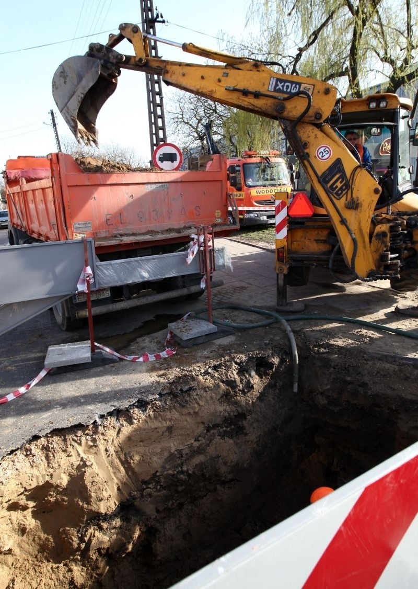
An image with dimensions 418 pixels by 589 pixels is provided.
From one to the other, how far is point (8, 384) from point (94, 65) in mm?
4019

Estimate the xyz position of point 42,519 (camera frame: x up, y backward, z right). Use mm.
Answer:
(-1828, -3064, -1356)

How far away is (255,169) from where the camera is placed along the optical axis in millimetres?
14016

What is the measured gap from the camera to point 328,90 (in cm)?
470

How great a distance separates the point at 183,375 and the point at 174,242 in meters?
2.34

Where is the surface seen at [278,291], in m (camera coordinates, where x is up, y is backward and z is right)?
(0.05, -5.75, 1.06)

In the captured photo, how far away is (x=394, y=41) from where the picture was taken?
10.3 m

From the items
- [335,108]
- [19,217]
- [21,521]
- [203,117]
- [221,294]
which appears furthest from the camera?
[203,117]

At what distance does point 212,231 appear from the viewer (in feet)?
17.1

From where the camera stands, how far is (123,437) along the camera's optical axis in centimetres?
339

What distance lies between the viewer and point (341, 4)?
33.3 ft

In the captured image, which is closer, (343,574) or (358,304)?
(343,574)

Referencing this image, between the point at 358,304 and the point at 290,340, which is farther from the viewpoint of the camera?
the point at 358,304

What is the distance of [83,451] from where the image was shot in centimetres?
321

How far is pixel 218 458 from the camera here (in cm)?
393

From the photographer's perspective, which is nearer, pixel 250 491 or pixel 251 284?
pixel 250 491

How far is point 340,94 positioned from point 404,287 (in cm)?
799

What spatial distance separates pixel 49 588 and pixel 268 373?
9.14ft

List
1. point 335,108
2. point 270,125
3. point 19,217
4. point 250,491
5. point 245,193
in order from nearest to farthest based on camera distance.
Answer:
point 250,491 < point 335,108 < point 19,217 < point 245,193 < point 270,125

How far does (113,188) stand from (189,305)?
7.26 feet

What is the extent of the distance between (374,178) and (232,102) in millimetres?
2140

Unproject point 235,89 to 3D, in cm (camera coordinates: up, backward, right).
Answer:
(264, -485, 35)

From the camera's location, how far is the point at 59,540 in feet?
10.2
